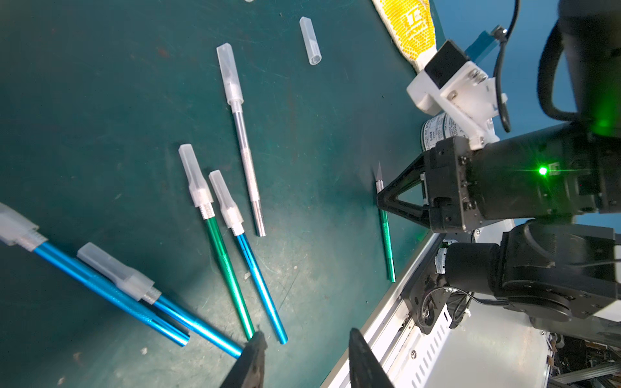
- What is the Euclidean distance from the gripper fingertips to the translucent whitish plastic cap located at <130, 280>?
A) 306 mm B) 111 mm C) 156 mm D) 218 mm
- B
